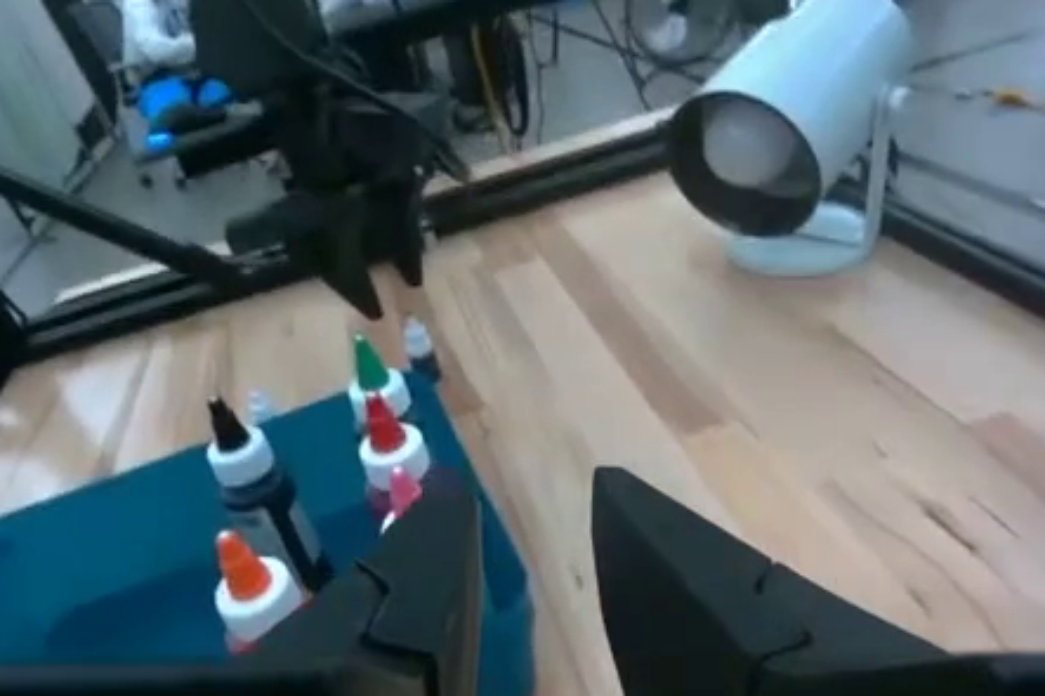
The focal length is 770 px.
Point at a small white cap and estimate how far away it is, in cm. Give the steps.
Position in the image: (248, 463)
Opposite edges: (215, 471), (269, 447)
Size in the image = √((269 − 215)² + (471 − 447)²) = 59 px
True size ≈ 2.6 cm
Depth = focal length × true size ÷ size in the image = 770 × 2.6 ÷ 59 = 33.9 cm
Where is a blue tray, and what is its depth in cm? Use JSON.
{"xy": [86, 579], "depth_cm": 42.2}
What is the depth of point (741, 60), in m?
0.48
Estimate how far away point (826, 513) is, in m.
0.36
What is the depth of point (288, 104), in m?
0.44
